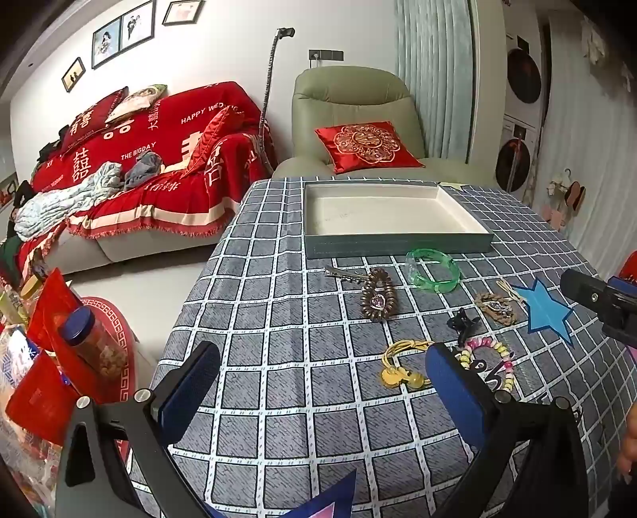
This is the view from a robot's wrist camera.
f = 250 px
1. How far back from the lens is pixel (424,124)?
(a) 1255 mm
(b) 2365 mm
a
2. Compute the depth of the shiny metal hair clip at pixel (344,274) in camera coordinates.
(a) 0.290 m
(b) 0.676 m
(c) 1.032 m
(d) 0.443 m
a
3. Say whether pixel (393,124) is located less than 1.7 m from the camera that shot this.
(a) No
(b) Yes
b
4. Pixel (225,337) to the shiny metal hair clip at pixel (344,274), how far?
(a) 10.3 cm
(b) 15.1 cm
b
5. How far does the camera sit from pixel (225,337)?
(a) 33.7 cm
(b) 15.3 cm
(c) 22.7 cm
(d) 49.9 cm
c
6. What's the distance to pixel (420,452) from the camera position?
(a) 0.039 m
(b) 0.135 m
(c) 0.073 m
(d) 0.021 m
b
